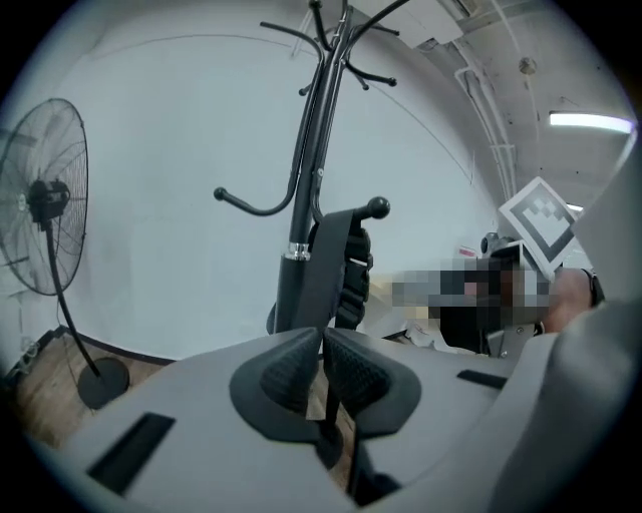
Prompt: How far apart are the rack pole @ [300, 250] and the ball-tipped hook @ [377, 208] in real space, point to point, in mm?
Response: 131

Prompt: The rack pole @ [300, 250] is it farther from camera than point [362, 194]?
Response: nope

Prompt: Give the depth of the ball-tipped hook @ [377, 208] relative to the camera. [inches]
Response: 5.3

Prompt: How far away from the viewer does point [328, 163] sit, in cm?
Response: 81.4

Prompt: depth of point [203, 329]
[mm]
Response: 700

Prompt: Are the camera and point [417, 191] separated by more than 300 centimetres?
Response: nope

